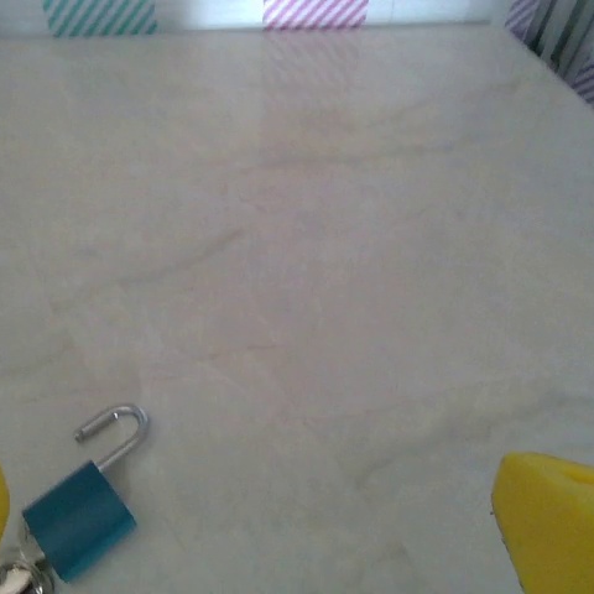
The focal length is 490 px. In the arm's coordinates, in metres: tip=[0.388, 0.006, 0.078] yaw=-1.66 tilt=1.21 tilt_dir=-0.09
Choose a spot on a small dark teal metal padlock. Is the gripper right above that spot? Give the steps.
Small dark teal metal padlock: at (81, 516)
Spot straight below the gripper: (246, 572)
Gap right in the image ≈ -0.048 m
Gap up in the image ≈ 0.012 m
Image right, in the arm's axes = (cos(yaw), sin(yaw)) = (cos(-1.66), sin(-1.66)) = (-0.089, -0.996)
Image up, in the arm's axes = (-sin(yaw), cos(yaw)) = (0.996, -0.089)
Move = gap right * image right + gap up * image up = -0.048 * (-0.089, -0.996) + 0.012 * (0.996, -0.089) = (0.016, 0.047) m
Goal = tip + move = (0.388, 0.006) + (0.016, 0.047) = (0.404, 0.053) m
Distance to move = sqrt(0.016^2 + 0.047^2) = 0.050 m
Lined up (within 0.02 m)? 0.050 >= 0.02, so no
